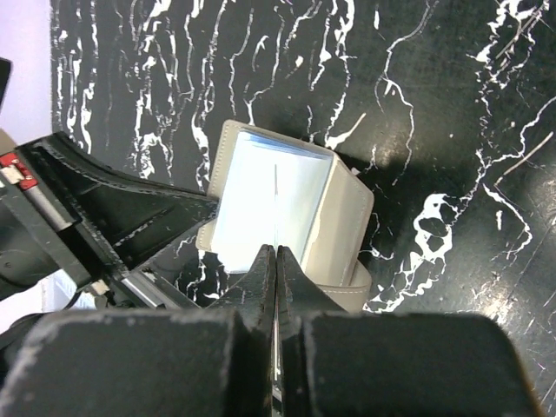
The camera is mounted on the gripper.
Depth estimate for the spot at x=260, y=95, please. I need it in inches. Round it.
11
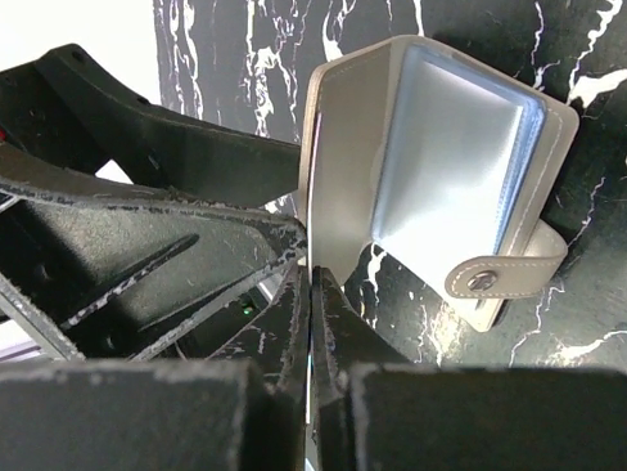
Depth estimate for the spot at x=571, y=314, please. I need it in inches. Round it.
7
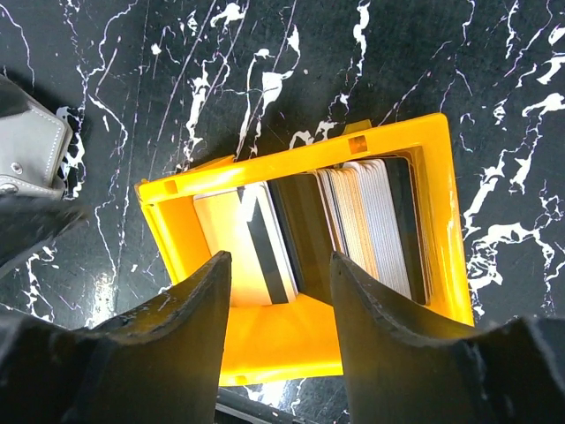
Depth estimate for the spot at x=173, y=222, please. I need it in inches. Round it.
8
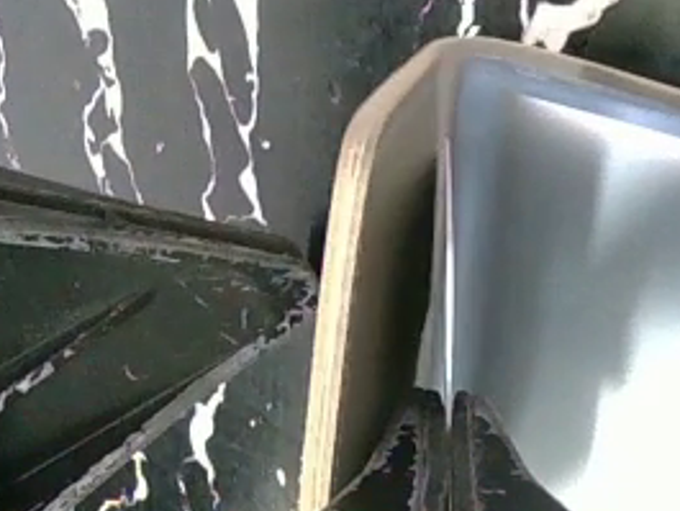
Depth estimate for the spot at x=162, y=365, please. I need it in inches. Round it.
8
